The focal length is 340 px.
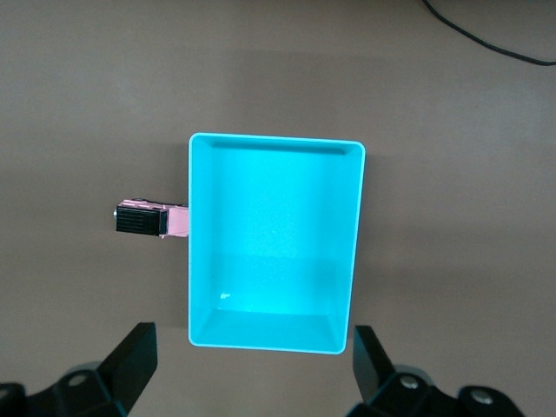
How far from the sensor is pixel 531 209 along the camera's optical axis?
565mm

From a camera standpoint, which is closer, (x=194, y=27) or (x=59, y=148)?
(x=194, y=27)

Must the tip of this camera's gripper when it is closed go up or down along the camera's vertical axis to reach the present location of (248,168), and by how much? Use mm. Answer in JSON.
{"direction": "up", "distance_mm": 128}

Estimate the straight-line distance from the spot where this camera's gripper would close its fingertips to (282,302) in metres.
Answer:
0.45

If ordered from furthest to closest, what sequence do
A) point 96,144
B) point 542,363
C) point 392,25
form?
1. point 542,363
2. point 96,144
3. point 392,25

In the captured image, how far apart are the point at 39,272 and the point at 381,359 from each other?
68.0 centimetres

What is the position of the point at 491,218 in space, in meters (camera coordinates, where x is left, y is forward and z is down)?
(-0.360, 0.569, 0.015)

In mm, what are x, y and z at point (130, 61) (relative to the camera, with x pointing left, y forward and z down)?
(241, 538, -240)

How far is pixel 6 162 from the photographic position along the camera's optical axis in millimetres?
570

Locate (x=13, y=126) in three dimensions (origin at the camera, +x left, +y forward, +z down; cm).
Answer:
(44.8, 55.9, -14.0)

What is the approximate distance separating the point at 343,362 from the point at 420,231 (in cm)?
28.0

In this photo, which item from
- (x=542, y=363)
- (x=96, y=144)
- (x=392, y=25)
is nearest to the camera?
(x=392, y=25)

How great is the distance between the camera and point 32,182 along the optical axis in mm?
575

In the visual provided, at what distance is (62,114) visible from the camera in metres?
0.56

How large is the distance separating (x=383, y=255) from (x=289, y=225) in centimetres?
17.2

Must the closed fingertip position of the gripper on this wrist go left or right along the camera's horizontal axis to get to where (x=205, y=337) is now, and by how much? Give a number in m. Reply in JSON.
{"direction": "left", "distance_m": 0.106}

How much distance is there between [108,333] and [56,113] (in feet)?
1.31

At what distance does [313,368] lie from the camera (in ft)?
2.05

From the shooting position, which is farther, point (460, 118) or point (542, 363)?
point (542, 363)

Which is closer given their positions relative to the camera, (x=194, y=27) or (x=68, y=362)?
(x=194, y=27)

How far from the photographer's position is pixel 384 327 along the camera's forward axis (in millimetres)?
607

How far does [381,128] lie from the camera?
547 millimetres

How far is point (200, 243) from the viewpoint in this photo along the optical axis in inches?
20.78

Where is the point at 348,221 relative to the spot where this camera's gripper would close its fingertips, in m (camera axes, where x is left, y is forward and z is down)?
(-0.115, 0.346, -0.041)

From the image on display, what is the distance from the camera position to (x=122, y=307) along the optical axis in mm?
613

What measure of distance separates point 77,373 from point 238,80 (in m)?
0.50
